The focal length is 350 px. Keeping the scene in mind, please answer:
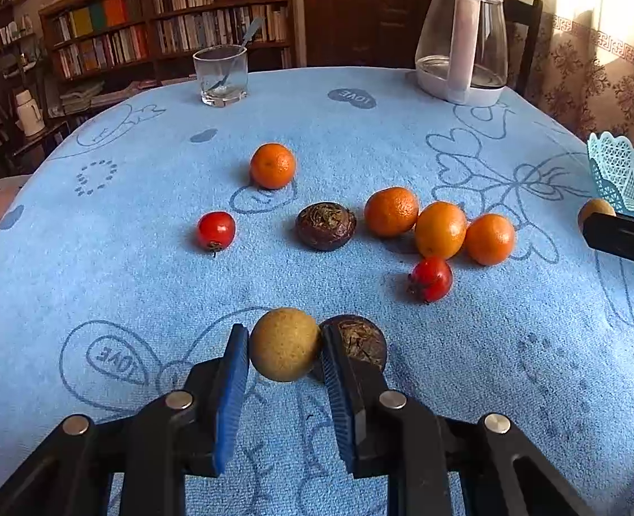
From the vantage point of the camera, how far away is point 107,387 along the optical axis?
6.40 inches

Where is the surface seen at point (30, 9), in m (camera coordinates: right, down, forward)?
(-2.010, -1.780, 1.337)

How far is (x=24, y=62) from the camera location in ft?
5.020

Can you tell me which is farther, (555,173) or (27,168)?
(27,168)

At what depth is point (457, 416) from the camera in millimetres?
159

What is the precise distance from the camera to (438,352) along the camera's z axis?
19.1 centimetres

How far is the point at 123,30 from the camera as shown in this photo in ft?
4.950

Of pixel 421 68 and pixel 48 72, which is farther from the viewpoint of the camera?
pixel 48 72

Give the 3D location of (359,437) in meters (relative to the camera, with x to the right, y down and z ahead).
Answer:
(0.010, 0.040, 0.071)

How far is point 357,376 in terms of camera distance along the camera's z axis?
89mm

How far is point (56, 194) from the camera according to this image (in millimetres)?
282

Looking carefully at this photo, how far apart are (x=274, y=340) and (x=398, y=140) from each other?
0.310 meters

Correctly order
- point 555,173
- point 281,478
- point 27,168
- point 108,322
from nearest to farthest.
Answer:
point 281,478 < point 108,322 < point 555,173 < point 27,168

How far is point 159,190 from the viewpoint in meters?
0.292

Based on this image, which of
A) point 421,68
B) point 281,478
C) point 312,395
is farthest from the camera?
point 421,68

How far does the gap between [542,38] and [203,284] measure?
1.361 metres

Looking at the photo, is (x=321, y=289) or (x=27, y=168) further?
(x=27, y=168)

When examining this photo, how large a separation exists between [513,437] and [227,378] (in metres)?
0.072

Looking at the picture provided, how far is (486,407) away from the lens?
6.34 inches

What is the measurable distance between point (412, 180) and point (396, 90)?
24.7 centimetres

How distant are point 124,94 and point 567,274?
233.4cm

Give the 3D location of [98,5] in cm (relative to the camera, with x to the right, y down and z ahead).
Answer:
(-128.4, -152.5, 136.2)

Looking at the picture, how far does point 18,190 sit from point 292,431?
139.6cm
